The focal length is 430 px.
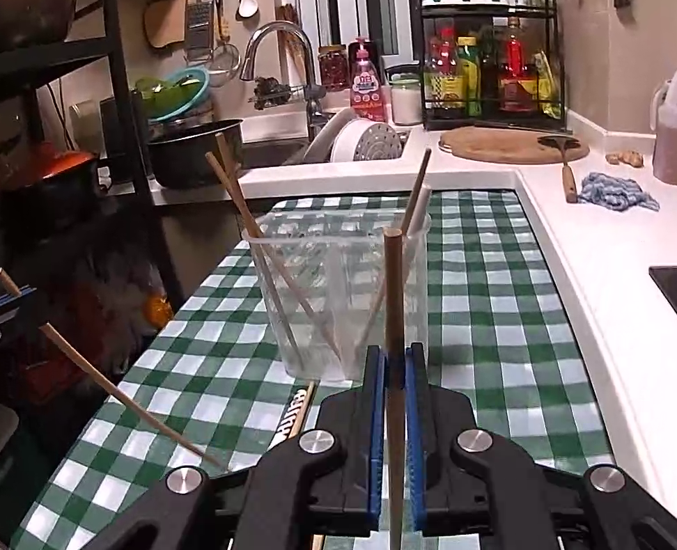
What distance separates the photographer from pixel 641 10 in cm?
57.8

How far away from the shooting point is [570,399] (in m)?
0.325

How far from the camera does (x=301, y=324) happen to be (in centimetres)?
38.3

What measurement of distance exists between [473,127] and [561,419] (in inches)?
35.29

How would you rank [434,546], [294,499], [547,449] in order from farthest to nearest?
[547,449], [434,546], [294,499]

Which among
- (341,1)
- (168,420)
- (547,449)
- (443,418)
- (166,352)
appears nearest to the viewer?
(443,418)

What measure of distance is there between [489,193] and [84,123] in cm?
113.3

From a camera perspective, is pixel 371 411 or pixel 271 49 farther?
pixel 271 49

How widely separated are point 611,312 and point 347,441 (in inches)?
13.77

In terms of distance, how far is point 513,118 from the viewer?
103.8cm

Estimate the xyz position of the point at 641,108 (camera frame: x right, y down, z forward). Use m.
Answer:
(0.629, -0.352, 0.684)

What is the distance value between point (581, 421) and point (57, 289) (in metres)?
0.894

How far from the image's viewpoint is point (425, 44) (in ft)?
3.522

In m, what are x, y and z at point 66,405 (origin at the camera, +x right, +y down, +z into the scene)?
(-0.569, 0.270, 0.724)

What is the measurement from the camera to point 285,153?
1.138 m

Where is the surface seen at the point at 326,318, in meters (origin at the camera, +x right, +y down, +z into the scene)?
(-0.011, 0.038, 0.372)

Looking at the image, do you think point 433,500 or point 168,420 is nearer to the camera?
point 433,500

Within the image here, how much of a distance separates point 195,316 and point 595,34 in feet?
3.151

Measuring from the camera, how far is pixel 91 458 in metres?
0.335

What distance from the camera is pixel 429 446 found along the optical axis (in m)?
0.077

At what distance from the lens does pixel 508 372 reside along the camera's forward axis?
371mm

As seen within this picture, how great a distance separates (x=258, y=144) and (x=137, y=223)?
49.3 centimetres

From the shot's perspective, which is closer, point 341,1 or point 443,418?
point 443,418
